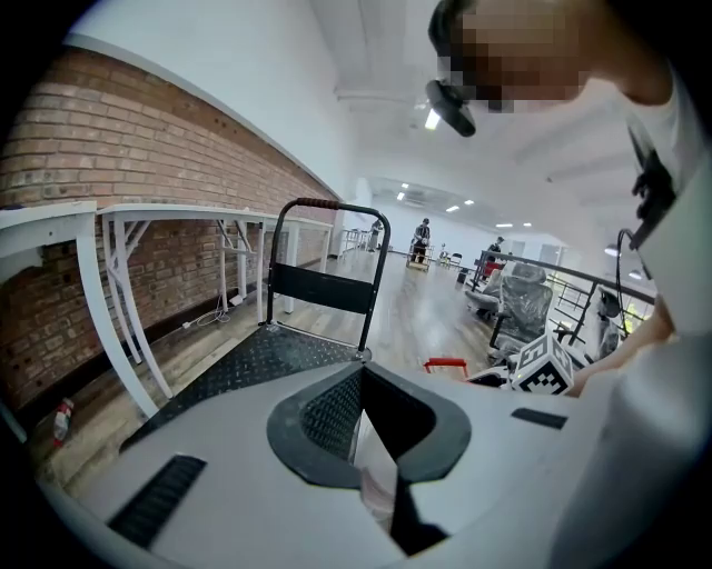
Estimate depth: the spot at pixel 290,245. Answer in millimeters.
1137 mm.
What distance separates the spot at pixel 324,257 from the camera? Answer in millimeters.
I'd say 1904 mm.
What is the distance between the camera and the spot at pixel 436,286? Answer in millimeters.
It's 3243 mm away.
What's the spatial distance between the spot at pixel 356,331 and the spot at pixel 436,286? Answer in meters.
My estimate is 2.564 m.
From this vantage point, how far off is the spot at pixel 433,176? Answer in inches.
128.1 in.
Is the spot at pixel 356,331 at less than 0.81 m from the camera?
no
